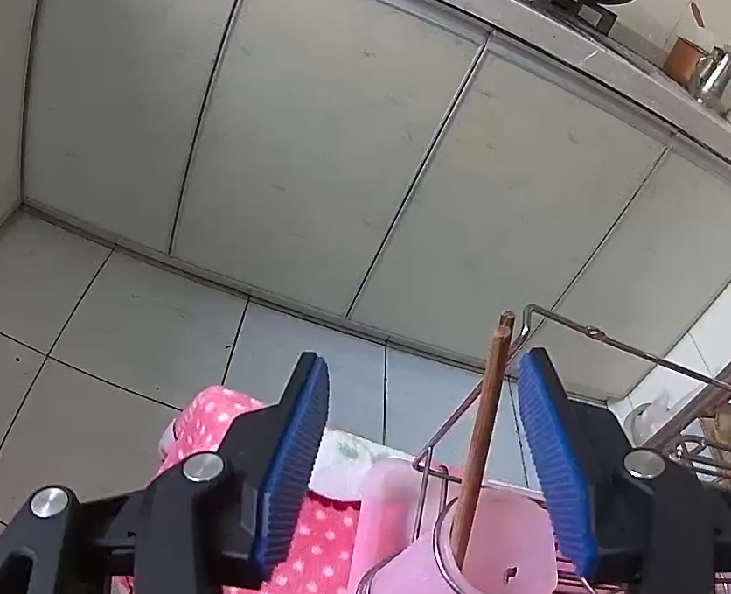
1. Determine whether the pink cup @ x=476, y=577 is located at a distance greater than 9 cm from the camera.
yep
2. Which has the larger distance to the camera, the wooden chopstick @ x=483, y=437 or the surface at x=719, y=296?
surface at x=719, y=296
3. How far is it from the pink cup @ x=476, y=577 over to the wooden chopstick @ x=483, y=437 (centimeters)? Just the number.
8.5
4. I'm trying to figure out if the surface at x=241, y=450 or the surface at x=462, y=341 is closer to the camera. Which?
surface at x=241, y=450
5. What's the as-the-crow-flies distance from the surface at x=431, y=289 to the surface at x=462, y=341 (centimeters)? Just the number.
17.5
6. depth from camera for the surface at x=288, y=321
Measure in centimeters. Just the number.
117.9
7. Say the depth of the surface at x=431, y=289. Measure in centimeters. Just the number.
110.0
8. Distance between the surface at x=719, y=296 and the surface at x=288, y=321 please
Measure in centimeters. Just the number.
99.9
